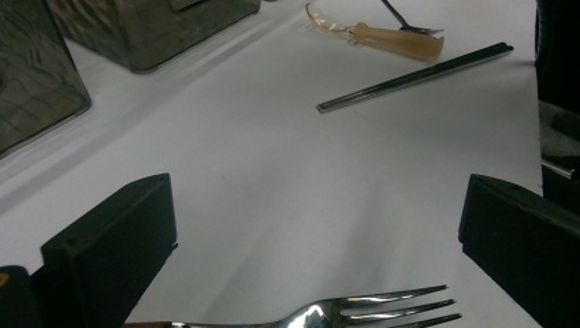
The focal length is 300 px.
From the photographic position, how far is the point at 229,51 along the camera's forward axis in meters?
0.235

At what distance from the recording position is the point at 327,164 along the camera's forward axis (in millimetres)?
170

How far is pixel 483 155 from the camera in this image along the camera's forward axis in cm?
19.1

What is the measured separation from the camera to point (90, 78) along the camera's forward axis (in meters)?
0.195

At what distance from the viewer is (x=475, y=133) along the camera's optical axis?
0.675 ft

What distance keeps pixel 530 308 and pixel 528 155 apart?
0.583ft

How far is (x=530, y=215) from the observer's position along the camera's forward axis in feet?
0.204

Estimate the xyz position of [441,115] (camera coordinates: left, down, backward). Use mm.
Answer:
(-111, -35, -214)

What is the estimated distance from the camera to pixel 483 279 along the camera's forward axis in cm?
13.6

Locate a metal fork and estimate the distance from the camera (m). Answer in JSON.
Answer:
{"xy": [370, 309], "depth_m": 0.121}

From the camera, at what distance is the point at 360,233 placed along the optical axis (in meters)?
0.144

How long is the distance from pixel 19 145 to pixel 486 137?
0.925 ft

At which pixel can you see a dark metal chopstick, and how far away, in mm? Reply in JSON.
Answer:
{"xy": [416, 75], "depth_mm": 239}

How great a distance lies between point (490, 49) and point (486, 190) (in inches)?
10.98

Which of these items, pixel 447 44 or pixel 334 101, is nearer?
pixel 334 101

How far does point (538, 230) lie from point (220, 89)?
18.5 centimetres

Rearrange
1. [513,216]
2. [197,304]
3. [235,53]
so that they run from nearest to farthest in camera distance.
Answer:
1. [513,216]
2. [197,304]
3. [235,53]

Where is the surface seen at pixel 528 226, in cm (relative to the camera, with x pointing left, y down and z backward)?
(-5.1, 1.3, -6.2)

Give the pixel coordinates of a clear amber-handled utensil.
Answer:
(383, 36)

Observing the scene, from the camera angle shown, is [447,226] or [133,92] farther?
[133,92]
